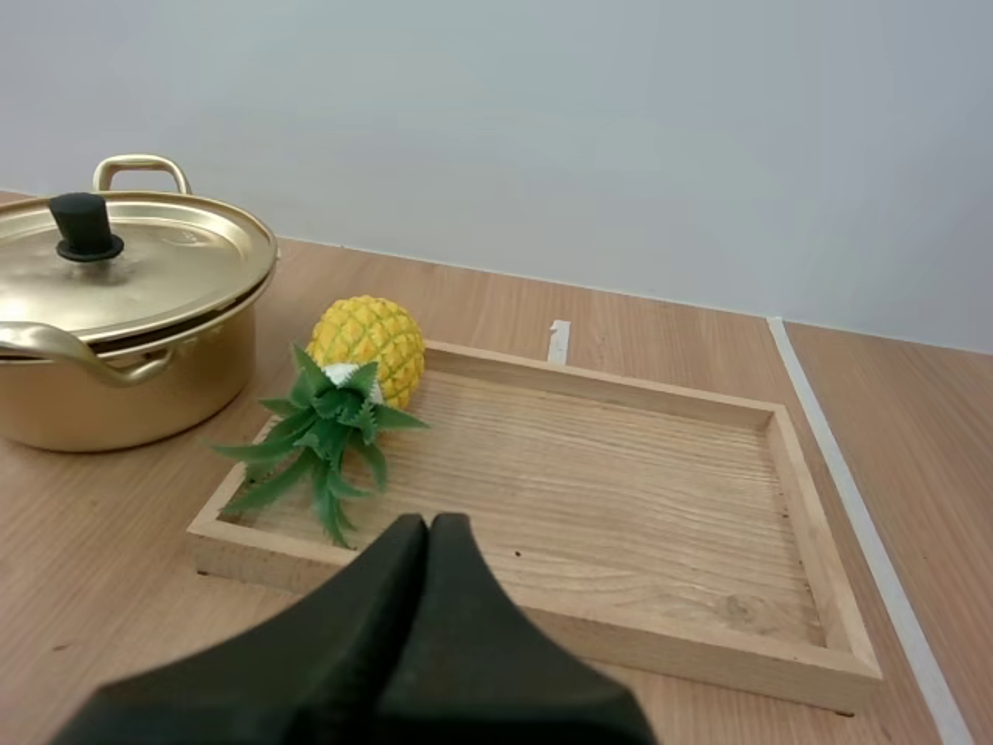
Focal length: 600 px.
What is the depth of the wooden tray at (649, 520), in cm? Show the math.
Real size ≈ 20.0 cm
Edges: (392, 471), (840, 564)
Apparent size = √((840 − 392)² + (564 − 471)²) = 458 px
Distance from the camera = focal length × real size ÷ apparent size = 600 × 20.0 ÷ 458 = 26.2 cm
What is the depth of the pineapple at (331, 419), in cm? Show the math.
Real size ≈ 10.4 cm
Edges: (282, 494), (403, 311)
Apparent size = √((403 − 282)² + (494 − 311)²) = 219 px
Distance from the camera = focal length × real size ÷ apparent size = 600 × 10.4 ÷ 219 = 28.5 cm
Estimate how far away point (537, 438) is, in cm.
31.6
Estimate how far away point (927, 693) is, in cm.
23.2
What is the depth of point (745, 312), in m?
0.47
